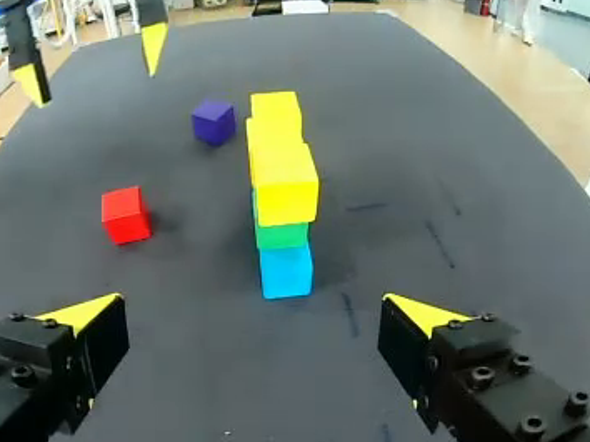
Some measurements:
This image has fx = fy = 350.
Operator: Do you know how wide the yellow cube near (282,170) is?
Robot: Approx. 1.2 in.
Operator: I want to know how far the yellow cube near (282,170) is from the camera.
Robot: Approx. 6.8 in.
Operator: Compare the small purple cube near (212,120) with the small red cube near (127,222): which one is closer to the camera?
Robot: The small red cube.
